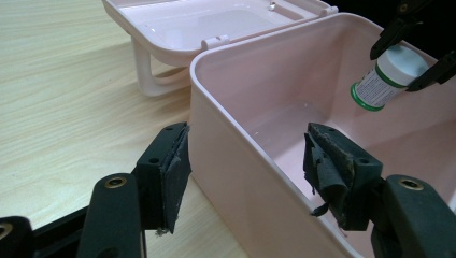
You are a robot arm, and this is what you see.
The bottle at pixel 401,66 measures 3.3 cm across.
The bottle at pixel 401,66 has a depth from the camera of 20.6 cm.
